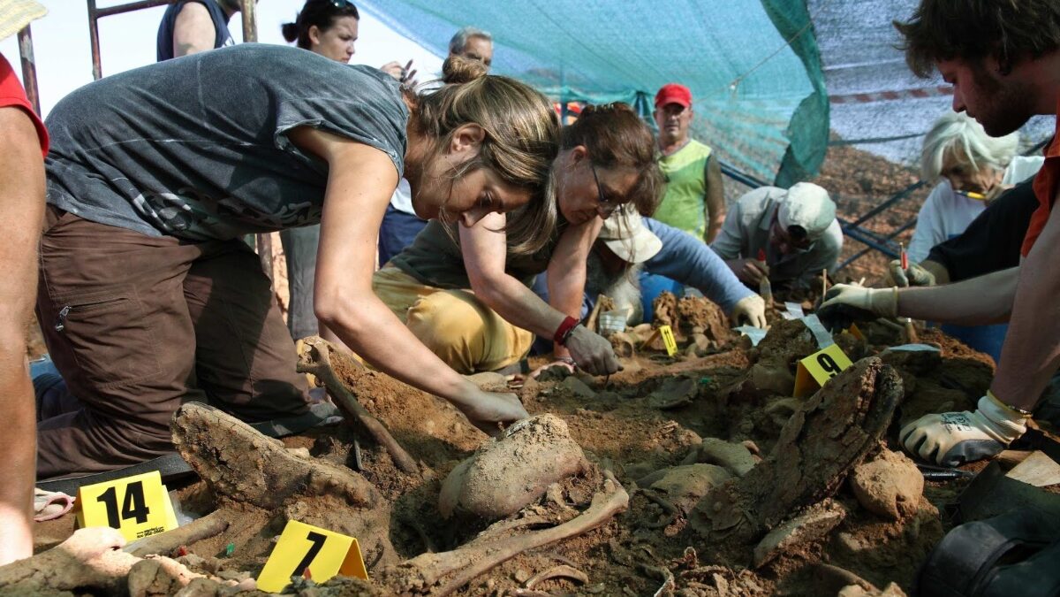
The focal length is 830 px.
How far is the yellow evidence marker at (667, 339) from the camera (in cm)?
432.4
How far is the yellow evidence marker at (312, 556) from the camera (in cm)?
169.5
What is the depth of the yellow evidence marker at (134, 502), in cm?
209.2
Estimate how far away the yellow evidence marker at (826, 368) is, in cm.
266.6
